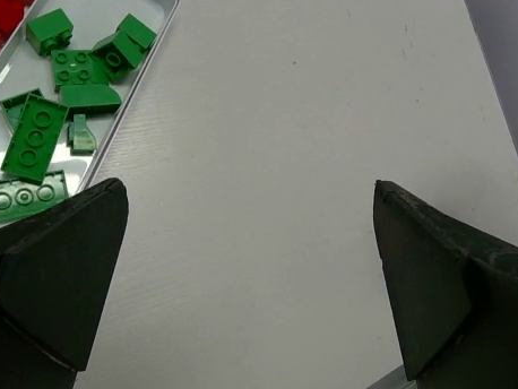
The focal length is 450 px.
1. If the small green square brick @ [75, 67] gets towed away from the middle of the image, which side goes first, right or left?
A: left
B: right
A
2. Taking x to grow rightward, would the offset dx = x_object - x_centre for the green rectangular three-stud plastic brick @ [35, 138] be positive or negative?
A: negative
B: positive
A
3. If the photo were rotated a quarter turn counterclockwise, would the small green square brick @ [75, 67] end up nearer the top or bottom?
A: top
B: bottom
B
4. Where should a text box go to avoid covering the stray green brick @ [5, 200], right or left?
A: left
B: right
B
